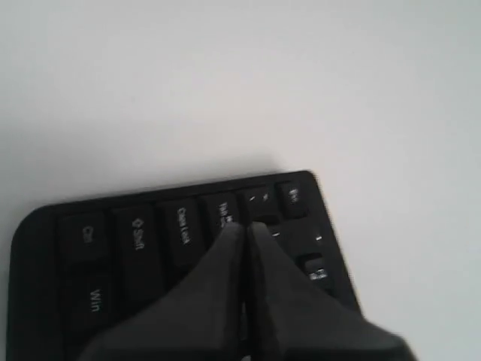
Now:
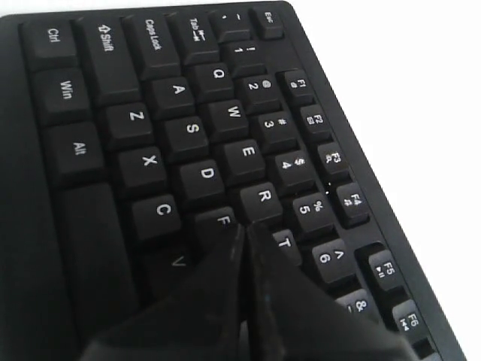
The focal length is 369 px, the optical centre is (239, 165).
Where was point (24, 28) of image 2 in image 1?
[61, 224]
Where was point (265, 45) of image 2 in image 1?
[288, 225]
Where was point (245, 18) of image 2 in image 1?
[271, 197]
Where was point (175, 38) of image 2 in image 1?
[204, 225]
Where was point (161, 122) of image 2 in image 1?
hidden
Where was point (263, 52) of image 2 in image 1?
[285, 232]
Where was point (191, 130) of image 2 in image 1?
hidden
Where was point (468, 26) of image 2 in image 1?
[479, 170]
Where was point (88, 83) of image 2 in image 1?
[117, 286]
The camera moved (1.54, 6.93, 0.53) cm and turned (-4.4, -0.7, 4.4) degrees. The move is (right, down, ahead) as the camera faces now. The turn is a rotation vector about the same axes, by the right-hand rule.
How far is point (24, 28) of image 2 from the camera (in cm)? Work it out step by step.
In image 1: (61, 224)
Lens distortion: small
Corrected for the turn = (61, 224) rotated by (4.4, 0.7, -4.4) degrees = (72, 208)
Disparity in y = 208 - 28 = 180 px
Pixels from centre = 208 - 165 = 43 px
Depth = (focal length × move down - pixels from centre × move ahead) / disparity = (369 × 6.93 - 43 × 0.53) / 180 = (2557.17 - 22.79) / 180 = 2534.38 / 180 = 14.1 cm
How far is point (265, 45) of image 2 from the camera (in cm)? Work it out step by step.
In image 1: (288, 225)
Lens distortion: small
Corrected for the turn = (288, 225) rotated by (4.4, 0.7, -4.4) degrees = (295, 192)
Disparity in y = 192 - 45 = 147 px
Pixels from centre = 192 - 165 = 27 px
Depth = (focal length × move down - pixels from centre × move ahead) / disparity = (369 × 6.93 - 27 × 0.53) / 147 = (2557.17 - 14.31) / 147 = 2542.86 / 147 = 17.3 cm
